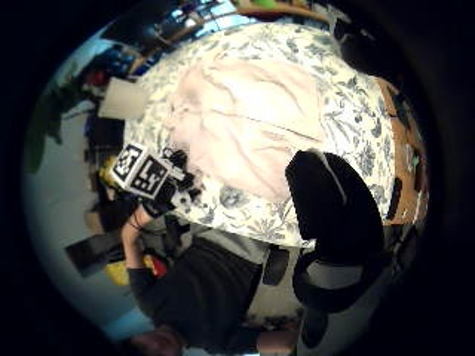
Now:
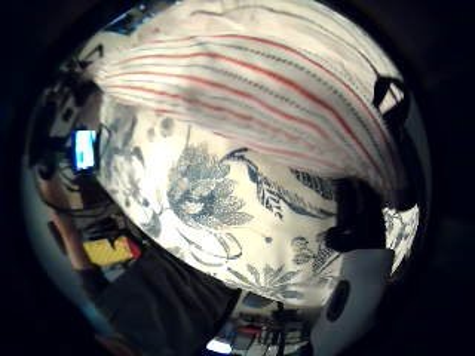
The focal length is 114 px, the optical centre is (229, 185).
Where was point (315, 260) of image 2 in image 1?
[279, 211]
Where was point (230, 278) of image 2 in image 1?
[249, 230]
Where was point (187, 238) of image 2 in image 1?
[229, 216]
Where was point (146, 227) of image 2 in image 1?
[203, 220]
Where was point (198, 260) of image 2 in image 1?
[233, 226]
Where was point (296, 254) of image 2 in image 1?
[270, 211]
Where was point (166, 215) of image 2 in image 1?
[218, 208]
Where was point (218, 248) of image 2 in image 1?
[242, 216]
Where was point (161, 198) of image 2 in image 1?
[215, 201]
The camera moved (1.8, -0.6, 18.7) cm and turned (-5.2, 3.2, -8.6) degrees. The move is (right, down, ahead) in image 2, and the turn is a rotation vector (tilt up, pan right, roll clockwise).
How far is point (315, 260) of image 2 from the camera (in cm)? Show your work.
Match in image 1: (279, 211)
Lens distortion: too large to triangulate
Depth by eye ≈ 7.0 cm
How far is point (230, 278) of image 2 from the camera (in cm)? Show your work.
Match in image 1: (249, 230)
Lens distortion: too large to triangulate
Depth by eye ≈ 10.2 cm
